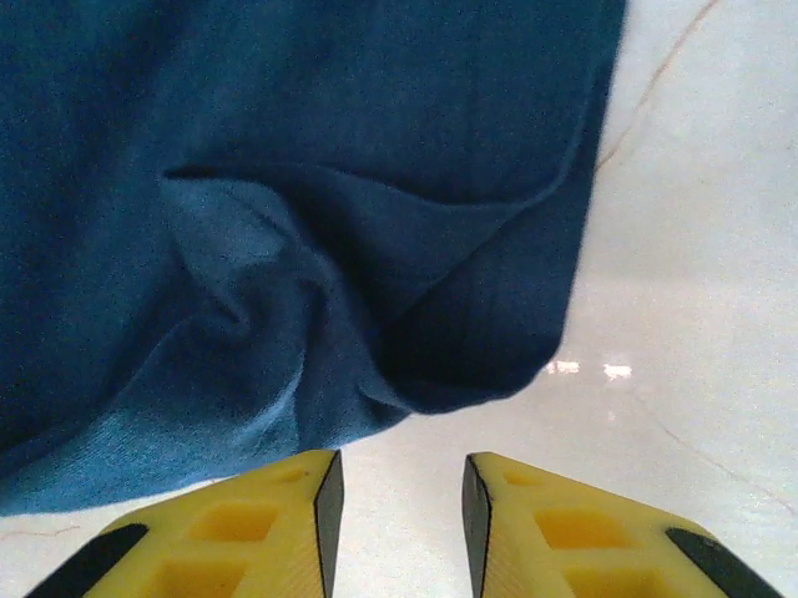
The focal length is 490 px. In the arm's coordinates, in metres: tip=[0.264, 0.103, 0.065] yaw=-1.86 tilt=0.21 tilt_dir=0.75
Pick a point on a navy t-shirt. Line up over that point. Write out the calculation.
Navy t-shirt: pixel (292, 218)
Spot straight below the gripper: (429, 372)
Offset right in the picture: about -0.034 m
Offset up in the picture: about 0.040 m
Picture right, in the arm's axes = (cos(yaw), sin(yaw)) = (cos(-1.86), sin(-1.86)) = (-0.285, -0.958)
Picture up, in the arm's axes = (-sin(yaw), cos(yaw)) = (0.958, -0.285)
Move = offset right * picture right + offset up * picture up = -0.034 * (-0.285, -0.958) + 0.040 * (0.958, -0.285) = (0.048, 0.021) m
Target = tip + move = (0.264, 0.103) + (0.048, 0.021) = (0.312, 0.124) m
Distance to move = sqrt(0.048^2 + 0.021^2) = 0.052 m
Lined up already (within 0.02 m)? 0.052 >= 0.02, so no
